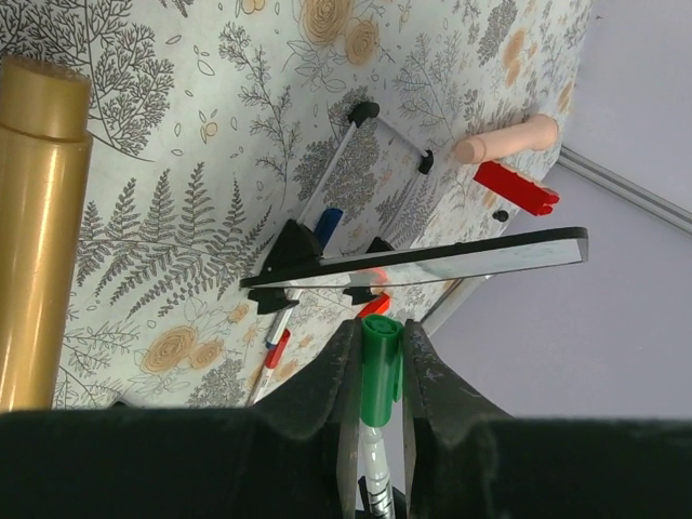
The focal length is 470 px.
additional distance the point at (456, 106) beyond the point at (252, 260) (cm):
10.4
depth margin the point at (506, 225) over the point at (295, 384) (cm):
82.0
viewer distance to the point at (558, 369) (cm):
84.0
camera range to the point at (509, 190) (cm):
57.6
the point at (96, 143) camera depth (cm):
20.8
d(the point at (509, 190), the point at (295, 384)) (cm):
54.6
